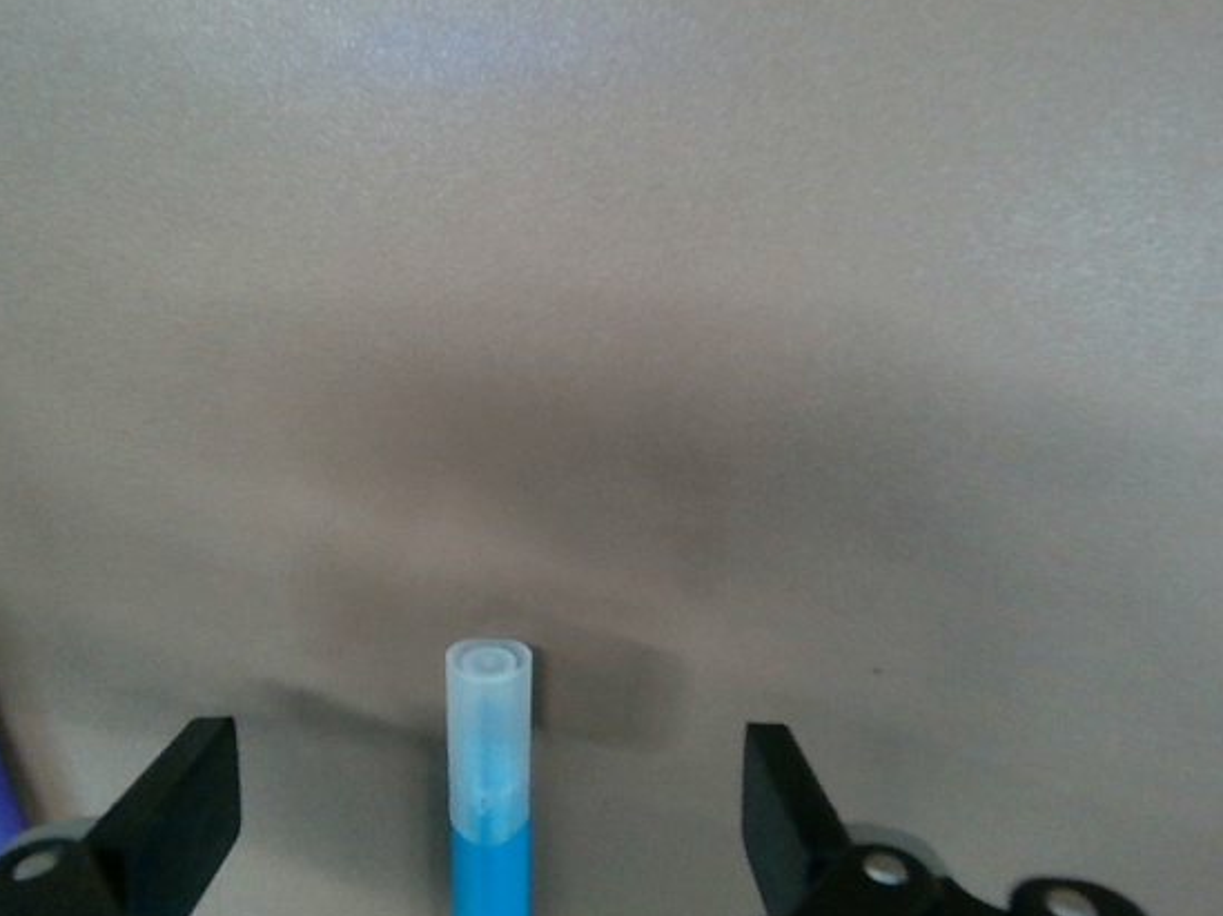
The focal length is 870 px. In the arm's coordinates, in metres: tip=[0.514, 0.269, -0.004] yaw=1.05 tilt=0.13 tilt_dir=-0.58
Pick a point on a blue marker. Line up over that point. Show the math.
Blue marker: at (488, 796)
Where the gripper would land: (500, 745)
Error right in the picture ≈ -0.003 m
Error up in the picture ≈ -0.007 m
Picture right, in the arm's axes = (cos(yaw), sin(yaw)) = (cos(1.05), sin(1.05)) = (0.498, 0.867)
Picture up, in the arm's axes = (-sin(yaw), cos(yaw)) = (-0.867, 0.498)
Move = error right × picture right + error up × picture up = -0.003 × (0.498, 0.867) + (-0.007) × (-0.867, 0.498) = (0.005, -0.006) m
Target = tip + move = (0.514, 0.269) + (0.005, -0.006) = (0.519, 0.263) m
Distance to move = √(0.005² + (-0.006)²) = 0.008 m
Lined up to begin with (within 0.02 m)? 0.008 < 0.02, so yes
